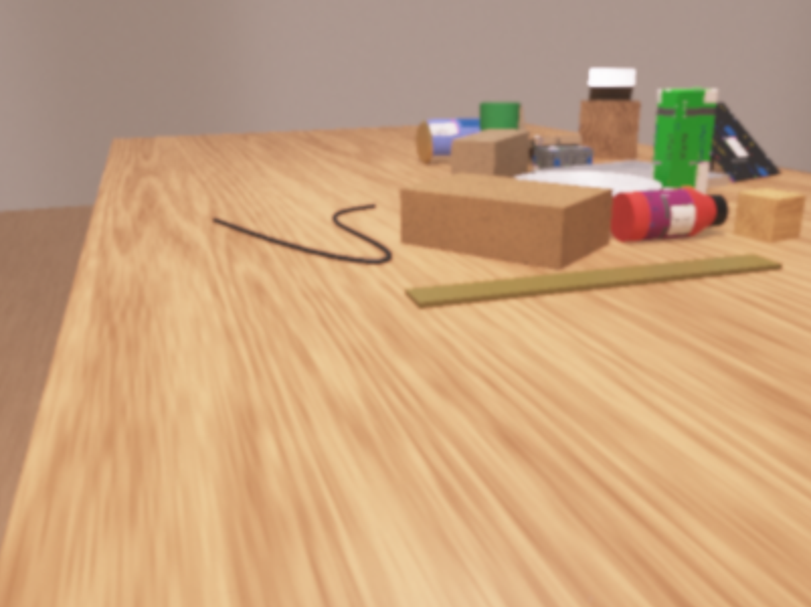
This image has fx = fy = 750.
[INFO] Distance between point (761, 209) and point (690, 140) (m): 0.164 meters
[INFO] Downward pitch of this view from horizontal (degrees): 19°
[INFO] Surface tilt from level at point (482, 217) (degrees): 90°
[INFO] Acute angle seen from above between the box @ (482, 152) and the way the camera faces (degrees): 27°
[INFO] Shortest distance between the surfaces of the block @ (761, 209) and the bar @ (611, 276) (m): 0.067 meters
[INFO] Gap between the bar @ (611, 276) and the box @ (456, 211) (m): 0.020 meters
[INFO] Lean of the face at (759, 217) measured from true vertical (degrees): 0°
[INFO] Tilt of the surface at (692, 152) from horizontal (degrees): 90°
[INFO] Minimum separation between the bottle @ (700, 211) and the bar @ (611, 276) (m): 0.063 meters
